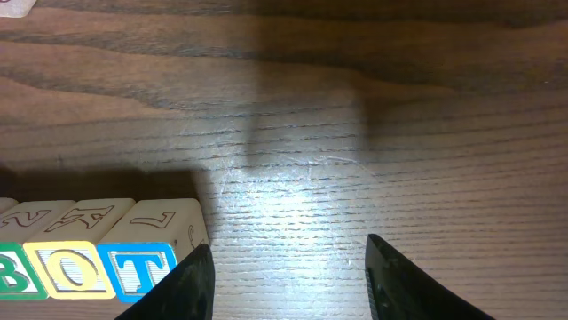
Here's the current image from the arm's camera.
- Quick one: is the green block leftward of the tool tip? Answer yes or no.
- Yes.
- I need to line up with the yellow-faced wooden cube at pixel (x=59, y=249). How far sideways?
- Roughly 8.3 cm left for the yellow-faced wooden cube at pixel (x=59, y=249).
